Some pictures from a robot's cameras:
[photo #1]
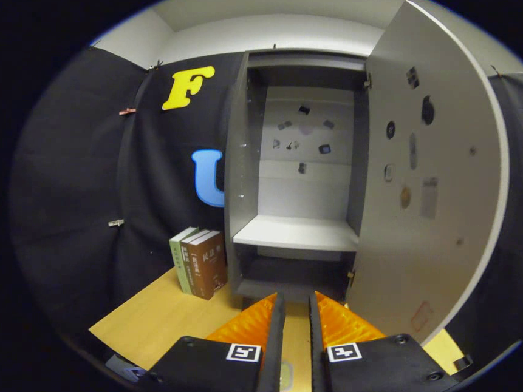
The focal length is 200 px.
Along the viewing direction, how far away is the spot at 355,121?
61.0 cm
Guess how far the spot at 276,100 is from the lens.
70.6 cm
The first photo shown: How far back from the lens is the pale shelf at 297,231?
56.0 cm
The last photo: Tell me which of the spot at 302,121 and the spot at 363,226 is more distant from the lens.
the spot at 302,121
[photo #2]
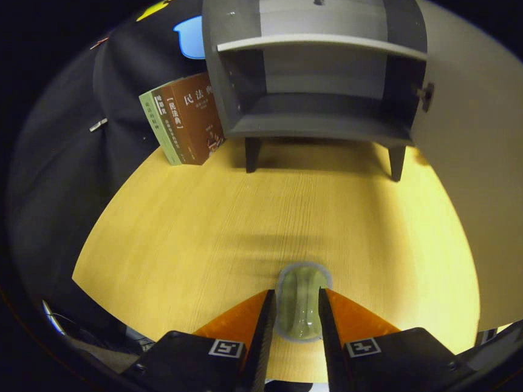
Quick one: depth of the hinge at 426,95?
17.8 cm
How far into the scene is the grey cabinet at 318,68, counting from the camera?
39.7 cm
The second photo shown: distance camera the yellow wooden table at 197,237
32.9 cm
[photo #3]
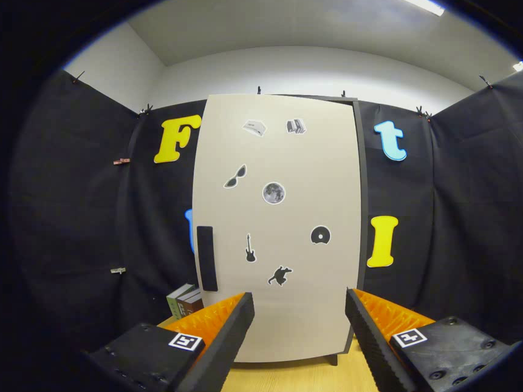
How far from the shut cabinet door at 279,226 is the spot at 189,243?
71.5 cm
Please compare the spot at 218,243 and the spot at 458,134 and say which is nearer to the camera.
the spot at 218,243
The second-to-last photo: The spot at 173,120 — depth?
39.9 cm
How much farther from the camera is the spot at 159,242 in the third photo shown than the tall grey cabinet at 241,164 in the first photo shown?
36.5 cm
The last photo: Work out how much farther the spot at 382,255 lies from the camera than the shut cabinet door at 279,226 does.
44.1 cm
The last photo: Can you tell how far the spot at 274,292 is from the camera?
32.1 cm
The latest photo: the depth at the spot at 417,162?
79.0 cm
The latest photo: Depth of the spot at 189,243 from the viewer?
90.6 cm
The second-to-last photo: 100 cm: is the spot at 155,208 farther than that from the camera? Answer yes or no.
no
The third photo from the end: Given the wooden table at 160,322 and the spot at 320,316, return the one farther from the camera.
the wooden table at 160,322
